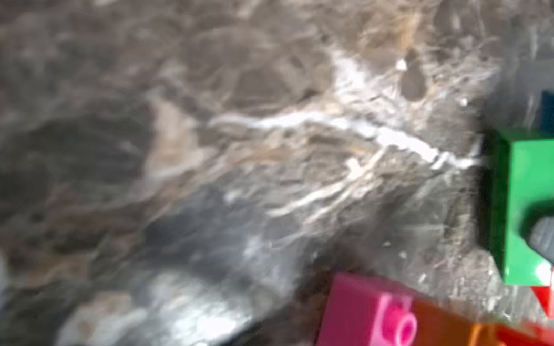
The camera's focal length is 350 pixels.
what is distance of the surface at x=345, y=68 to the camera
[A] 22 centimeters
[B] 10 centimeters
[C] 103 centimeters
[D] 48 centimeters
B
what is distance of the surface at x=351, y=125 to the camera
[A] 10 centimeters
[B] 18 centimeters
A
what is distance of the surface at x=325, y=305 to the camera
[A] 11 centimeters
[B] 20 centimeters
A
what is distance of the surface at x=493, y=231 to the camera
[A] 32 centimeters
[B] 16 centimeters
B
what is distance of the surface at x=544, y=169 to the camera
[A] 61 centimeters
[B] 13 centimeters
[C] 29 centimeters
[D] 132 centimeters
B
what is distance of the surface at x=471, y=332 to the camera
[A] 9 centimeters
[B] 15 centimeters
A
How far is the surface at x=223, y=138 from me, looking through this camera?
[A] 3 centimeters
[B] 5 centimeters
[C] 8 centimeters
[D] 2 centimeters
C
